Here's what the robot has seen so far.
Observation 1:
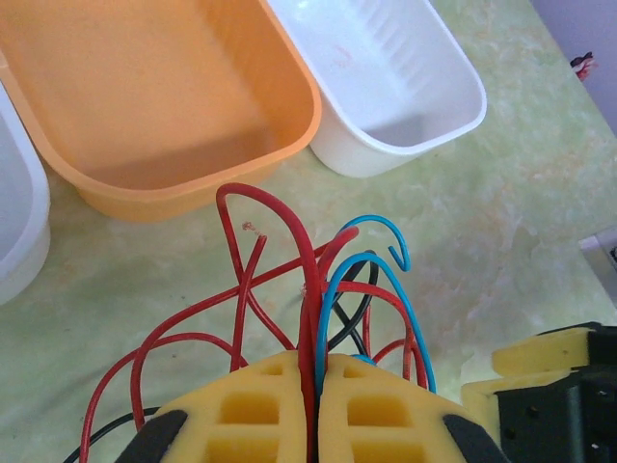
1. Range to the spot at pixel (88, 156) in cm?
24.0 cm
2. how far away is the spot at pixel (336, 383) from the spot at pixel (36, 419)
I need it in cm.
19.5 cm
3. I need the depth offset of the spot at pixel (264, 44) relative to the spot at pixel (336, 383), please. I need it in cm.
19.4 cm
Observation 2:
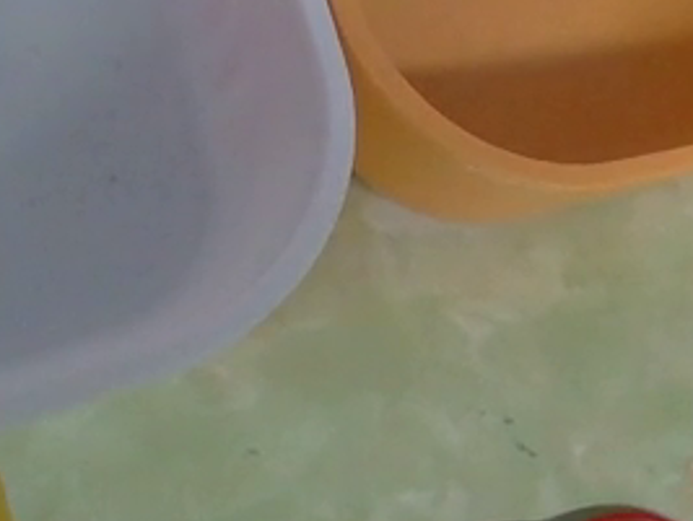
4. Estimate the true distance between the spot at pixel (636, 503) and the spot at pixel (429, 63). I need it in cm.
12.8 cm
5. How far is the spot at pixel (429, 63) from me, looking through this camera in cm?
27.6 cm
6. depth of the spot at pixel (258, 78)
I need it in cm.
22.7 cm
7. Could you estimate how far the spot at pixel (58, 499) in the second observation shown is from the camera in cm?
22.9 cm
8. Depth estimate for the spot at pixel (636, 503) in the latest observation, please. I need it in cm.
26.1 cm
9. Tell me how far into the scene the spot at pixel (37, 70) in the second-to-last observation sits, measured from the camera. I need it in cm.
24.5 cm
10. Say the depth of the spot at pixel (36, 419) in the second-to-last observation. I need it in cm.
18.9 cm
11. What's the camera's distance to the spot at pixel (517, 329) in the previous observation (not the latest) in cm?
33.0 cm
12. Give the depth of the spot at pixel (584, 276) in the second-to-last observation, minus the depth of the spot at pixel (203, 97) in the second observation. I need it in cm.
13.6 cm
